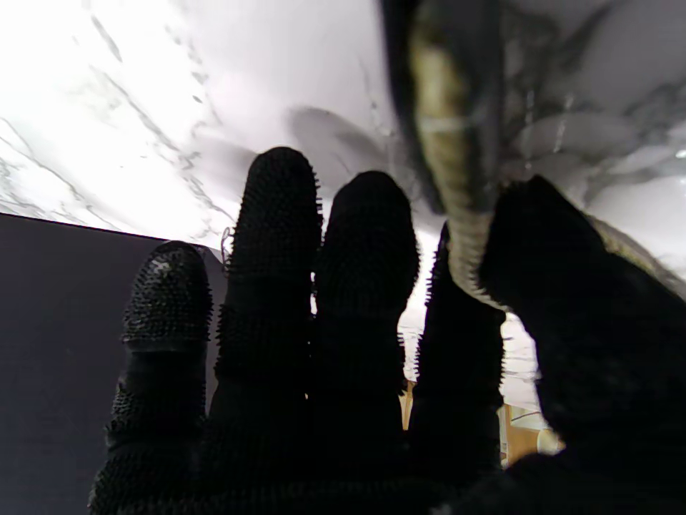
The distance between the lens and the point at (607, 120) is 0.077 meters.
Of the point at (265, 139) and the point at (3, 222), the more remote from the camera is the point at (3, 222).
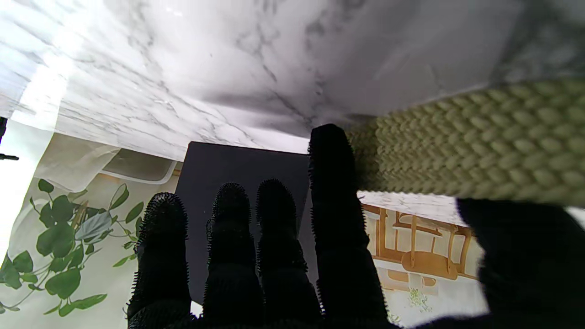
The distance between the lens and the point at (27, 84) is 0.189 meters.
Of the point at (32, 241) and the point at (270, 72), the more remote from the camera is the point at (32, 241).
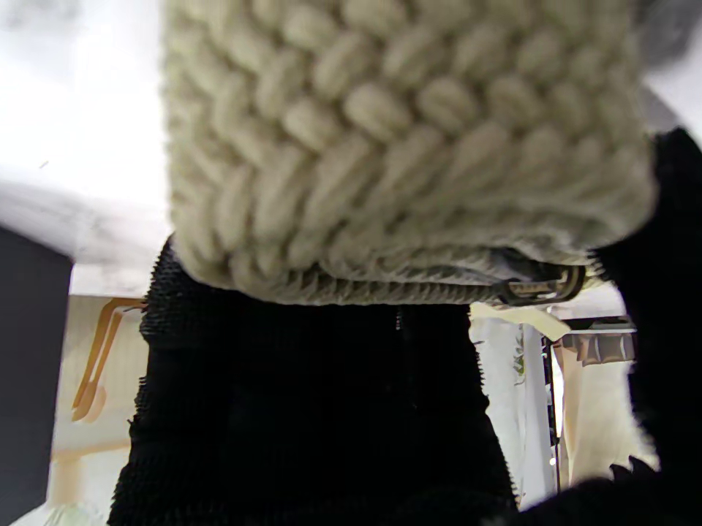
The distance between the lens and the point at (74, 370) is 0.496 meters.
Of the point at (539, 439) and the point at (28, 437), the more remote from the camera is the point at (539, 439).
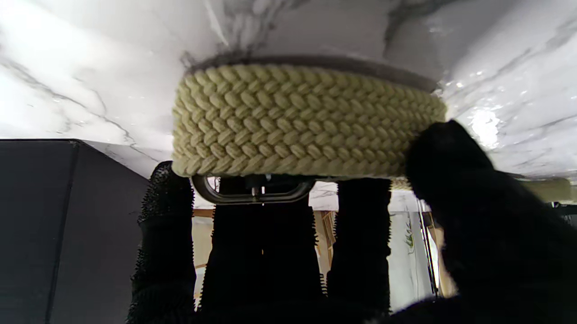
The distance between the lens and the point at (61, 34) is 0.065 meters.
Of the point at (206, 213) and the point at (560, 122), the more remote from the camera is the point at (206, 213).
